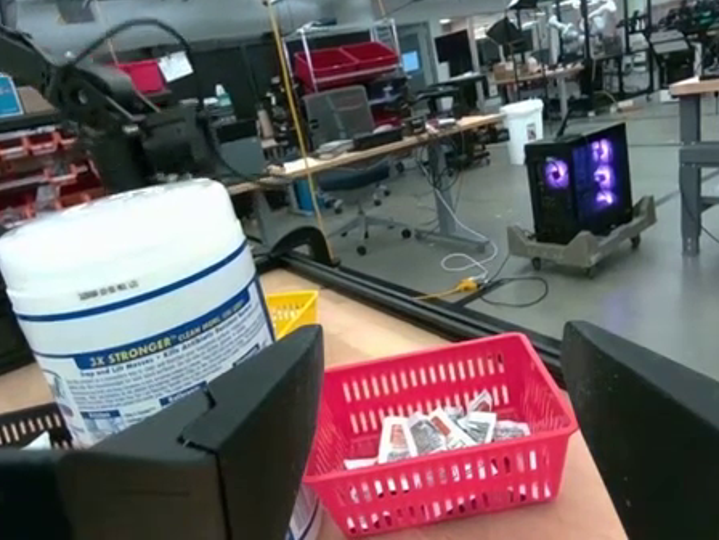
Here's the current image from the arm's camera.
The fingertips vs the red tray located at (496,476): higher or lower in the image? higher
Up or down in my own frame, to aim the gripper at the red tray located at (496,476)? down
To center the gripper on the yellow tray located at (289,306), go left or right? left
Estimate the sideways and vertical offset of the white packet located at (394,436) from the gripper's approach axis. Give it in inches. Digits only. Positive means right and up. (-0.3, -6.8)
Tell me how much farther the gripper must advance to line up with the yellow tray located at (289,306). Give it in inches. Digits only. 15.2
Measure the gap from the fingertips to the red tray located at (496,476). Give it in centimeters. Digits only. 20.5
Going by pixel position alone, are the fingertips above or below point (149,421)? above
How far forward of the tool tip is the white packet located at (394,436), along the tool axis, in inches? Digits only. 7.0
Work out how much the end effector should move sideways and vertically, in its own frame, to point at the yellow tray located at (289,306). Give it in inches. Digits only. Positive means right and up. (-4.5, -7.2)
